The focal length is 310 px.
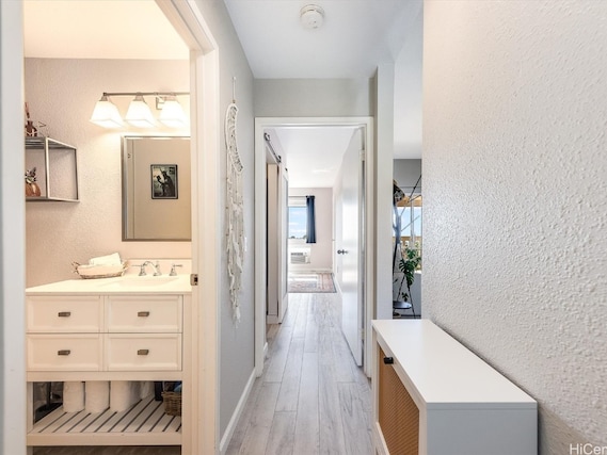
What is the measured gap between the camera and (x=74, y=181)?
215 centimetres

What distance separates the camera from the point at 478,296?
0.85 meters

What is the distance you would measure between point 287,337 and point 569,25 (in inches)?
134

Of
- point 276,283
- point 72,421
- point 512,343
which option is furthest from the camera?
point 276,283

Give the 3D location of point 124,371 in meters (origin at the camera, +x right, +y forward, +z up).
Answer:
(-0.94, 1.65, -0.76)

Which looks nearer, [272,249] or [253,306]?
[253,306]

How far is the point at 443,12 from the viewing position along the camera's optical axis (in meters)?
1.09

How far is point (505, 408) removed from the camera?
0.62 metres

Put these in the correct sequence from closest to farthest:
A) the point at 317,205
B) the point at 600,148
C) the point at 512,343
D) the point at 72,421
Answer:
the point at 600,148, the point at 512,343, the point at 72,421, the point at 317,205

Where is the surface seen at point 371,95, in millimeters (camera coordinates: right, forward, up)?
(573, 2529, 1100)

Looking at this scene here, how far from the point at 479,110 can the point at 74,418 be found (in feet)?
8.07

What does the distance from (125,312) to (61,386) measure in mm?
1019

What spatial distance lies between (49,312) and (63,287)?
0.16 meters

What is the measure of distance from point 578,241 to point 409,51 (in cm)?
221

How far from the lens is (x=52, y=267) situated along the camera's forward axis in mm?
2125

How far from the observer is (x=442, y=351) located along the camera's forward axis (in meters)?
0.86

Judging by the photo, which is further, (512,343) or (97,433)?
(97,433)

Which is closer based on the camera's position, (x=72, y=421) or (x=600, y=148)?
(x=600, y=148)

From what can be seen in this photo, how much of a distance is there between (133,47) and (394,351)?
2.35 meters

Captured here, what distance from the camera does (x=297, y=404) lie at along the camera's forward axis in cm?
212

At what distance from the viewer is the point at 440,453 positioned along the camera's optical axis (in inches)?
24.1

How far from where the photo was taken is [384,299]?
239cm

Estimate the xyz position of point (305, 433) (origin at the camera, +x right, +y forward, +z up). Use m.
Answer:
(0.02, 1.82, -1.22)
